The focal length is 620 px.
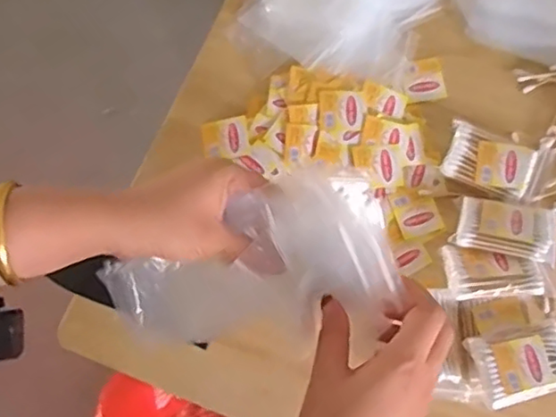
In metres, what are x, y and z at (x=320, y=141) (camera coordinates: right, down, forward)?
(0.039, -0.059, 0.553)

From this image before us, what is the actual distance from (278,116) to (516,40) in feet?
0.767

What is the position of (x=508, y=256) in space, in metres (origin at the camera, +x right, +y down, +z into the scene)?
(0.190, 0.040, 0.503)

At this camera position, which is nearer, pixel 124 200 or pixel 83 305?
pixel 124 200

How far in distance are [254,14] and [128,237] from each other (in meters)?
0.296

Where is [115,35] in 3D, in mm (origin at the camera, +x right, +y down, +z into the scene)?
(-302, -324, 1190)

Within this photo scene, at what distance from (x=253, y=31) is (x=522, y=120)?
0.265m

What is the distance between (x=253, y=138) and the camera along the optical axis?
56.2 centimetres

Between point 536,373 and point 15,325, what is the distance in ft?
1.223

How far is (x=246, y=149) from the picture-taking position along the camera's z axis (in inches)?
22.06

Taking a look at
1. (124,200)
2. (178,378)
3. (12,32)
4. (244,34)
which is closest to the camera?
(124,200)

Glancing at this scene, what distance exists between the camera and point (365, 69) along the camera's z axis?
569 millimetres

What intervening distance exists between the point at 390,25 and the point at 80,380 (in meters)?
0.775

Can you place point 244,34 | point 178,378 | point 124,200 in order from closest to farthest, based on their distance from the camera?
point 124,200 → point 178,378 → point 244,34

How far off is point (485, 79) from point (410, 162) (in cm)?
11.2

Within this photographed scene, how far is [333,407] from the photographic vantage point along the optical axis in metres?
0.344

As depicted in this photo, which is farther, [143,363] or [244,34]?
[244,34]

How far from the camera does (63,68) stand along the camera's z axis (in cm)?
119.8

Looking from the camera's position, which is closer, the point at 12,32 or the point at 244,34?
the point at 244,34

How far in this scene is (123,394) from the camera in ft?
2.459

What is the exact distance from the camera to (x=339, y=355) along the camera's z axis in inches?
15.00

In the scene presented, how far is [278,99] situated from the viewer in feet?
1.868

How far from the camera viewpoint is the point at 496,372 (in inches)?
18.10
